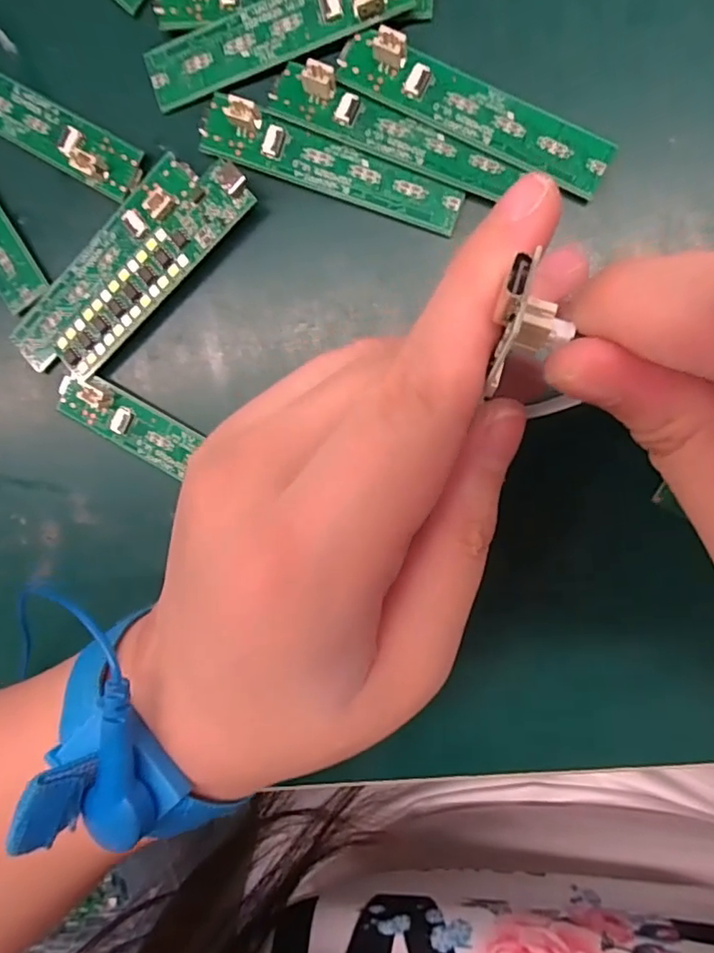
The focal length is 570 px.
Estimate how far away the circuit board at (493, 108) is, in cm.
16.2
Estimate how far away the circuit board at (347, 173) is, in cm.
17.1
